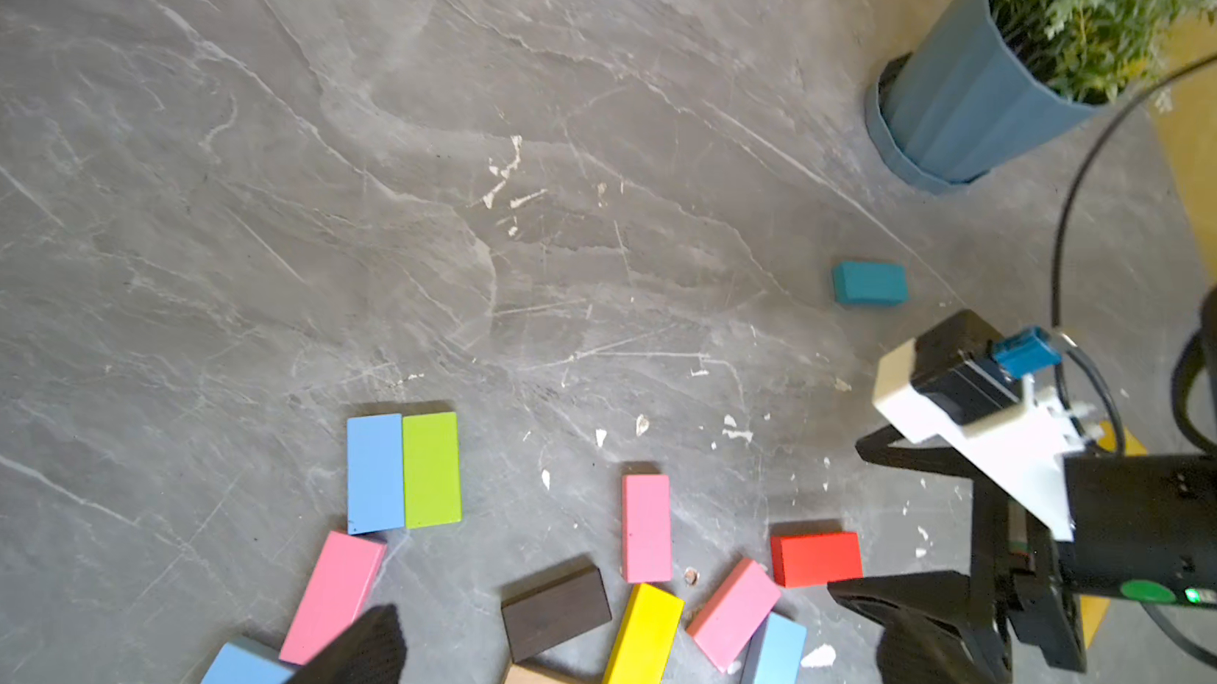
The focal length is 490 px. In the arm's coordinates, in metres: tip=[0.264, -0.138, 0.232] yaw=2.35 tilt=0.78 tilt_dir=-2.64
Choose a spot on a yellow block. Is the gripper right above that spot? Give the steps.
Yellow block: at (640, 654)
Going straight down, the gripper lands at: (536, 547)
Gap right in the image ≈ 0.062 m
Gap up in the image ≈ -0.055 m
Image right, in the arm's axes = (cos(yaw), sin(yaw)) = (cos(2.35), sin(2.35)) = (-0.703, 0.711)
Image up, in the arm's axes = (-sin(yaw), cos(yaw)) = (-0.711, -0.703)
Move = gap right · image right + gap up · image up = 0.062 · (-0.703, 0.711) + (-0.055) · (-0.711, -0.703) = (-0.004, 0.083) m
New position = tip + move = (0.264, -0.138) + (-0.004, 0.083) = (0.260, -0.055) m
Length of the move = √((-0.004)² + 0.083²) = 0.083 m
Lined up (within 0.02 m)? 0.083 ≥ 0.02, so no
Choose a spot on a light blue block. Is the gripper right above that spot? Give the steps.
Light blue block: at (778, 644)
Going straight down, the gripper lands at: (536, 547)
Gap right in the image ≈ 0.154 m
Gap up in the image ≈ -0.056 m
Image right, in the arm's axes = (cos(yaw), sin(yaw)) = (cos(2.35), sin(2.35)) = (-0.703, 0.711)
Image up, in the arm's axes = (-sin(yaw), cos(yaw)) = (-0.711, -0.703)
Move = gap right · image right + gap up · image up = 0.154 · (-0.703, 0.711) + (-0.056) · (-0.711, -0.703) = (-0.068, 0.149) m
New position = tip + move = (0.264, -0.138) + (-0.068, 0.149) = (0.196, 0.011) m
Length of the move = √((-0.068)² + 0.149²) = 0.164 m
Lined up (within 0.02 m)? 0.164 ≥ 0.02, so no
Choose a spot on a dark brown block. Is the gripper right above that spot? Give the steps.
Dark brown block: at (552, 614)
Going straight down, the gripper lands at: (536, 547)
Gap right in the image ≈ 0.009 m
Gap up in the image ≈ -0.033 m
Image right, in the arm's axes = (cos(yaw), sin(yaw)) = (cos(2.35), sin(2.35)) = (-0.703, 0.711)
Image up, in the arm's axes = (-sin(yaw), cos(yaw)) = (-0.711, -0.703)
Move = gap right · image right + gap up · image up = 0.009 · (-0.703, 0.711) + (-0.033) · (-0.711, -0.703) = (0.017, 0.030) m
New position = tip + move = (0.264, -0.138) + (0.017, 0.030) = (0.281, -0.108) m
Length of the move = √(0.017² + 0.030²) = 0.034 m
Lined up (within 0.02 m)? 0.034 ≥ 0.02, so no
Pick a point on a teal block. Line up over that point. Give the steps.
Teal block: at (866, 283)
Going straight down, the gripper lands at: (536, 547)
Gap right in the image ≈ 0.253 m
Gap up in the image ≈ 0.186 m
Image right, in the arm's axes = (cos(yaw), sin(yaw)) = (cos(2.35), sin(2.35)) = (-0.703, 0.711)
Image up, in the arm's axes = (-sin(yaw), cos(yaw)) = (-0.711, -0.703)
Move = gap right · image right + gap up · image up = 0.253 · (-0.703, 0.711) + 0.186 · (-0.711, -0.703) = (-0.310, 0.049) m
New position = tip + move = (0.264, -0.138) + (-0.310, 0.049) = (-0.046, -0.089) m
Length of the move = √((-0.310)² + 0.049²) = 0.314 m
Lined up to begin with (within 0.02 m)? 0.314 ≥ 0.02, so no
